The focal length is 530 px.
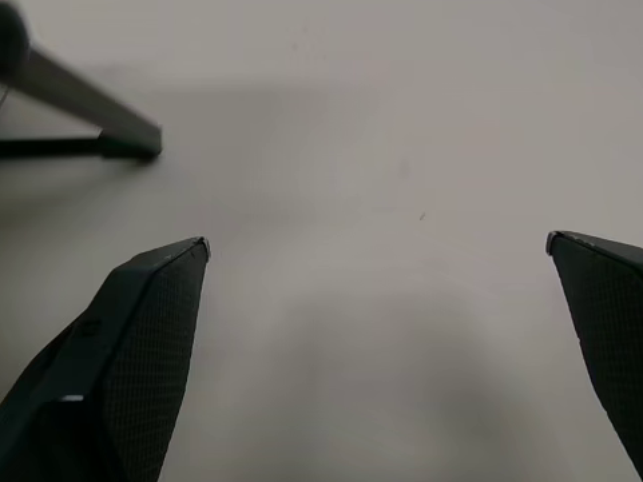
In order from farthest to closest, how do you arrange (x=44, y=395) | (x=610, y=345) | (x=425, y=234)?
(x=425, y=234), (x=610, y=345), (x=44, y=395)

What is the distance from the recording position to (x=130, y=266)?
8.1 cm

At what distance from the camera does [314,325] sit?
0.135 metres

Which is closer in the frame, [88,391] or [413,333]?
[88,391]

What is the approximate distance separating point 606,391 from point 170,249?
76 mm

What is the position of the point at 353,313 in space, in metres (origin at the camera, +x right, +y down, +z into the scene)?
(0.008, 0.019, 0.139)

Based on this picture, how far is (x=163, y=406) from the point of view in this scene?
0.080m

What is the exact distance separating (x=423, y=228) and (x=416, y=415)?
6.0cm

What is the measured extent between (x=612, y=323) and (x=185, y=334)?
70mm

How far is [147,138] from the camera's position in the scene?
185 mm

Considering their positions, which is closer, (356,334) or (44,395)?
(44,395)

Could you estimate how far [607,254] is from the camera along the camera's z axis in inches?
3.32

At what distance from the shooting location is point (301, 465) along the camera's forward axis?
0.116 meters

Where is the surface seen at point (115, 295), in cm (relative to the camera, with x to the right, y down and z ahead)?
(-2.8, 0.8, 7.4)

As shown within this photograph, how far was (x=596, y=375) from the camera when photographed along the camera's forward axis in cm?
8.8

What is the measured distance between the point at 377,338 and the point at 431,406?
21 millimetres

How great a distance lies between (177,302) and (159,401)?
0.016m

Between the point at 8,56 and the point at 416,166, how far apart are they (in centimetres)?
13.1

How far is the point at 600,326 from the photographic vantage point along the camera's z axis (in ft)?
0.284

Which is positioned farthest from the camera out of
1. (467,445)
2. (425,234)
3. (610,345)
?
(425,234)

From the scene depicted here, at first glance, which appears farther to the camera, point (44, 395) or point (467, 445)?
point (467, 445)

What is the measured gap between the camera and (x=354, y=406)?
0.413 ft

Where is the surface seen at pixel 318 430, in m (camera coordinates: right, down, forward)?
(-0.001, 0.043, 0.121)
